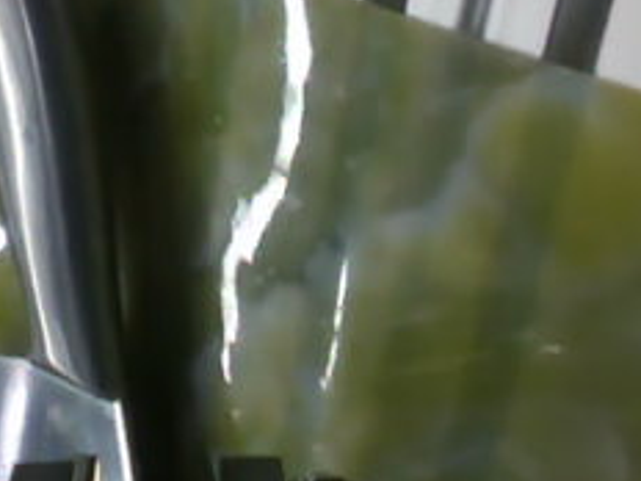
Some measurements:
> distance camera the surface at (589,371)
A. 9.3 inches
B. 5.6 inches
A. 9.3 inches
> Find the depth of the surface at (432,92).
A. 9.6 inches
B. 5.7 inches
A. 9.6 inches
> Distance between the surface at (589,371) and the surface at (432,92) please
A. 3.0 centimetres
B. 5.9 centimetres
B. 5.9 centimetres
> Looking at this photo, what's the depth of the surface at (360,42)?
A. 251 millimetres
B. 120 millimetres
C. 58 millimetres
A. 251 millimetres
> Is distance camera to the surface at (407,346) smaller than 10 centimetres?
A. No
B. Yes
A. No
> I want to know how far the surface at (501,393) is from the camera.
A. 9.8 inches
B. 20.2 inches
A. 9.8 inches
